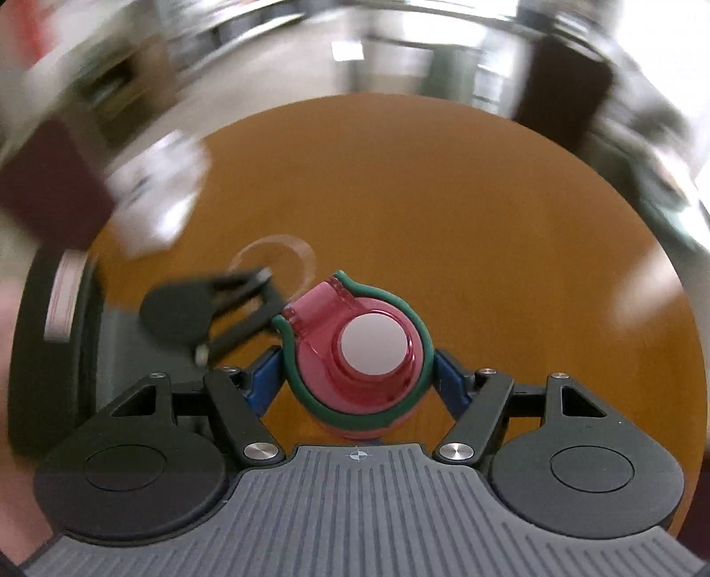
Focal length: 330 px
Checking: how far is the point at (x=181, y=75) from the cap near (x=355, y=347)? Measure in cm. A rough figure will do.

Looks like 312 cm.

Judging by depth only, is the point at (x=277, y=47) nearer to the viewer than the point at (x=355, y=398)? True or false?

false

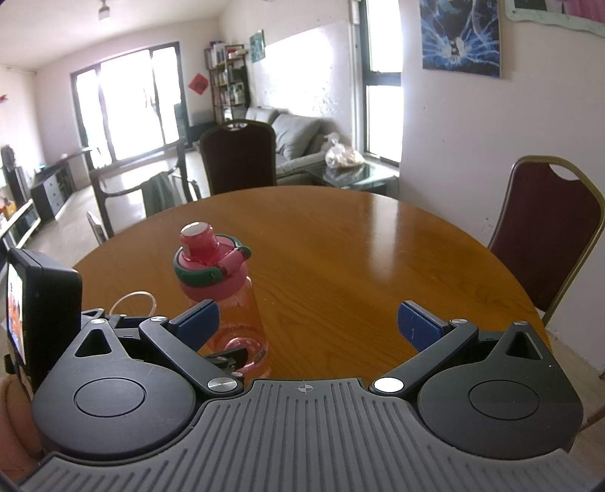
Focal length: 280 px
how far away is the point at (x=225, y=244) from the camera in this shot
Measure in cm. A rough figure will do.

Approximately 26 cm.

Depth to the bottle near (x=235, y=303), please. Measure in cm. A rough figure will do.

The bottle near (x=235, y=303) sits about 26 cm away.

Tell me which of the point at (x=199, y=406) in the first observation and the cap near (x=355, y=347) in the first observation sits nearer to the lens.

That would be the point at (x=199, y=406) in the first observation.

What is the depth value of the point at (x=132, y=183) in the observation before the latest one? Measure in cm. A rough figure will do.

Roughly 34 cm.

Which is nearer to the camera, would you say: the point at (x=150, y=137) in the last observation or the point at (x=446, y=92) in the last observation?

The point at (x=446, y=92) in the last observation sits closer.

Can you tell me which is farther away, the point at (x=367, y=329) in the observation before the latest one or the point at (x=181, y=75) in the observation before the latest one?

The point at (x=181, y=75) in the observation before the latest one, by depth.

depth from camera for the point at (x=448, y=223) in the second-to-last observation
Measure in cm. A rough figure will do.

Estimated at 43 cm.

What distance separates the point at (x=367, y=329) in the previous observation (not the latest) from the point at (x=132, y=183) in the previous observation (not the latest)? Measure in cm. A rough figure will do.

Around 40 cm.

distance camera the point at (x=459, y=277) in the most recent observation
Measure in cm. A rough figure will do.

45 cm from the camera.

